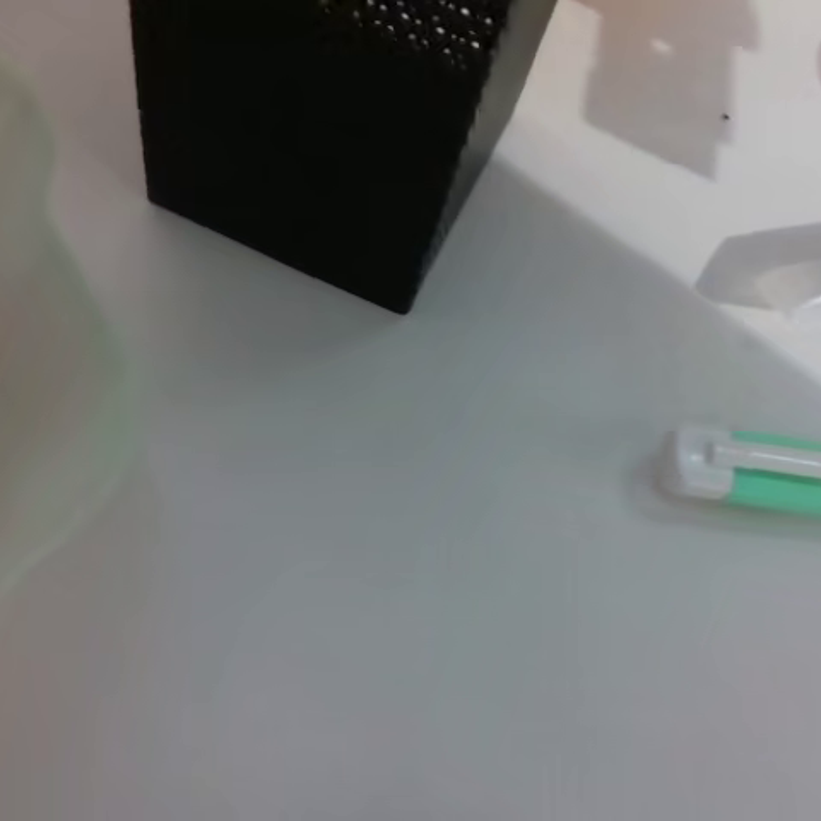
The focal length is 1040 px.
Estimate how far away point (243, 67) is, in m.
0.202
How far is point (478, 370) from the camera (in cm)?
24.4
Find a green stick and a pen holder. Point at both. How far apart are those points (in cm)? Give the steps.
Green stick: pixel (777, 478), depth ≈ 22.9 cm
Pen holder: pixel (315, 139), depth ≈ 21.0 cm
Difference in the image plane ≈ 12.2 cm
Depth difference = 22.9 - 21.0 = 1.9 cm
Total distance = sqrt(difference in the image plane^2 + depth difference^2) = sqrt(12.2^2 + 1.9^2) = 12.3 cm
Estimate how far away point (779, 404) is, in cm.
24.5
